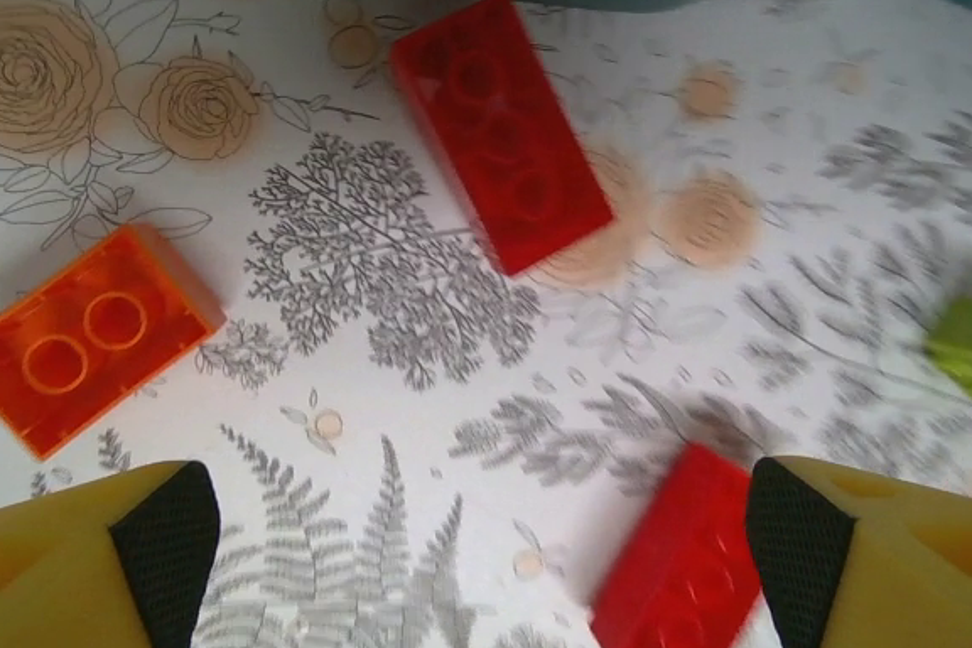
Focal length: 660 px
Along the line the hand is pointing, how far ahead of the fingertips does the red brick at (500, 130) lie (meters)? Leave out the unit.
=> 0.089
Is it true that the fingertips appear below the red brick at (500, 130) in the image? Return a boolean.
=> true
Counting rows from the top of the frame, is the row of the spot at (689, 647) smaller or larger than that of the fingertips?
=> larger
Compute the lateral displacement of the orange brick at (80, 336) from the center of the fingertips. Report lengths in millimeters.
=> left: 89
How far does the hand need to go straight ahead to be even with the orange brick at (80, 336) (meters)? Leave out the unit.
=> 0.053
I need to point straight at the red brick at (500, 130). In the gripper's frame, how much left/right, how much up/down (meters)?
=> right: 0.006, up: 0.027
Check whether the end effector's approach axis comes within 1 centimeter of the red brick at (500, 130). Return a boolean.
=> false
